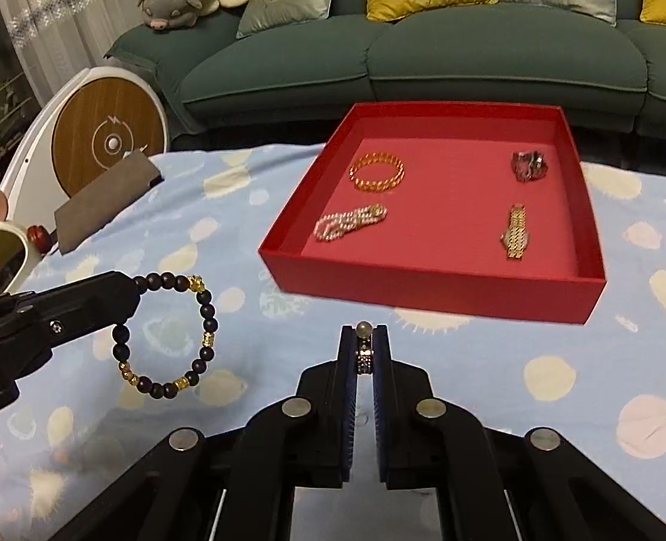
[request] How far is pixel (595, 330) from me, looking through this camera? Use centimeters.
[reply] 20 cm
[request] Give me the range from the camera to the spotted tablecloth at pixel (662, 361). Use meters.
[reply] 0.17 m
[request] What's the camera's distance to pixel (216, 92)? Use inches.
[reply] 41 in
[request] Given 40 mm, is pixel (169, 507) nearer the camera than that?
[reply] no
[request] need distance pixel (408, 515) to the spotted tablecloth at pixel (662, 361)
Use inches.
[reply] 8 in
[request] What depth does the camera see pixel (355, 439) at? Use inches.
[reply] 8 in
